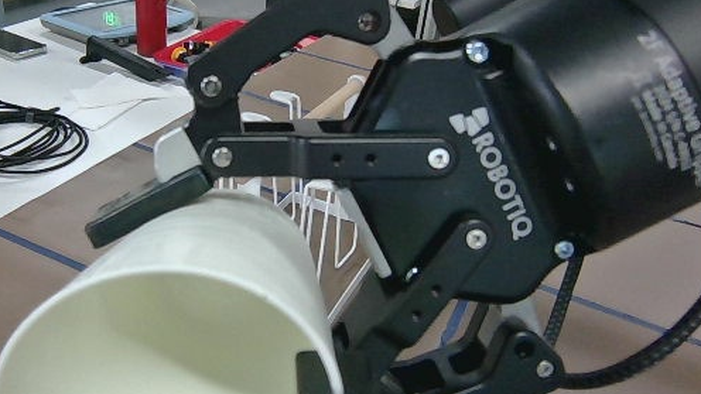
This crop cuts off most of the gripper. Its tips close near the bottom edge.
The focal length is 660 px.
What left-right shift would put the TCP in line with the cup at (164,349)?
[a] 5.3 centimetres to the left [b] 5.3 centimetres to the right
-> [a] 5.3 centimetres to the left
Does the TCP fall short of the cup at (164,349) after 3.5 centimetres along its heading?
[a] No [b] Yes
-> [b] Yes
